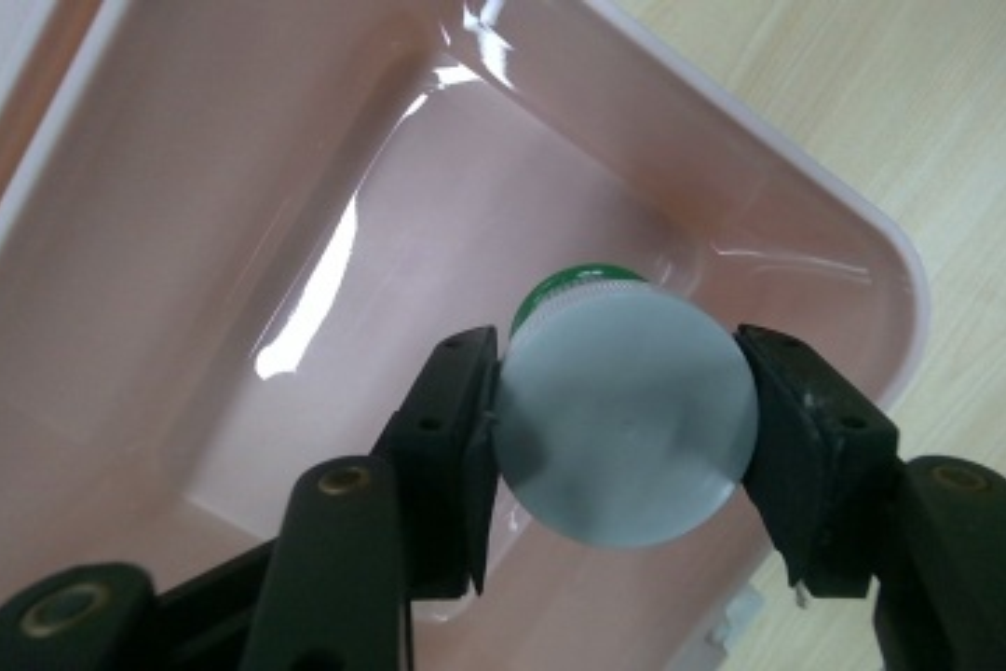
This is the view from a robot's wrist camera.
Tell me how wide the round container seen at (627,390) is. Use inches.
1.6 in.

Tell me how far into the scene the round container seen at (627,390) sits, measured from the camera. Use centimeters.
8.9 cm.

